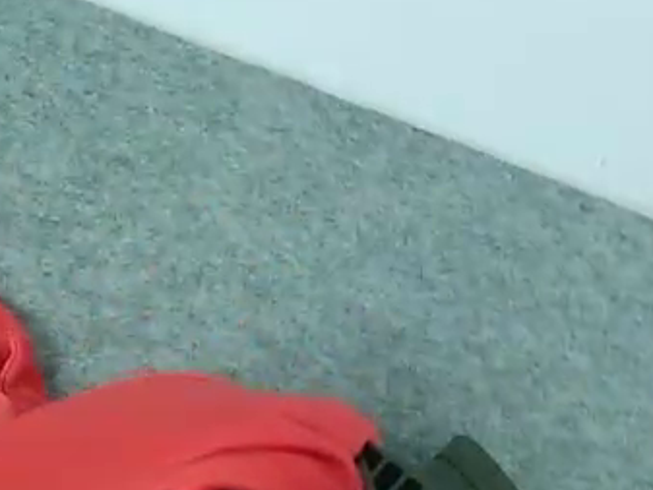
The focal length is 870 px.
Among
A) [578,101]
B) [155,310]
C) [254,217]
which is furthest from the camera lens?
[578,101]

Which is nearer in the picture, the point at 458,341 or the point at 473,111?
the point at 458,341

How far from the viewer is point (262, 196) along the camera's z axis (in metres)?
0.481

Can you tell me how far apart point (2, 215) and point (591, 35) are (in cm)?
32.0

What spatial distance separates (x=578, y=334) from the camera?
513mm

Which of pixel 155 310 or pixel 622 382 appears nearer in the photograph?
pixel 155 310

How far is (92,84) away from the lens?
478mm

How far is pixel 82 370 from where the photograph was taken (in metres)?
0.397

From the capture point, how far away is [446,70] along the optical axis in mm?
517

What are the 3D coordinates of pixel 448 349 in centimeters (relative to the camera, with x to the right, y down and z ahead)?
(6.7, 5.7, 47.4)

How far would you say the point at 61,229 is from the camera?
42.9cm

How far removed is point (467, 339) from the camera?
0.483 meters

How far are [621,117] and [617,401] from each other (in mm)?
172

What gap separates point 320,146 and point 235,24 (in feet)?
0.268

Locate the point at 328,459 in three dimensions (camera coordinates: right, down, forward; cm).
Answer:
(0.0, 3.1, 12.4)

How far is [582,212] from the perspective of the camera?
568 mm

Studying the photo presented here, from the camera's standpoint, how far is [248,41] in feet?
1.698

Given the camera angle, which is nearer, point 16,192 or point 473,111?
point 16,192

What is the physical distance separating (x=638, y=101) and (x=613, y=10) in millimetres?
68

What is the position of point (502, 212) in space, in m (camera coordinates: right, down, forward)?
(0.110, -0.021, 0.542)

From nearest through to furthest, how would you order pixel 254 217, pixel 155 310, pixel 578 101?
pixel 155 310 → pixel 254 217 → pixel 578 101

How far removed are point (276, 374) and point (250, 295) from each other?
44mm

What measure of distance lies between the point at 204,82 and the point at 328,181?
0.289 feet
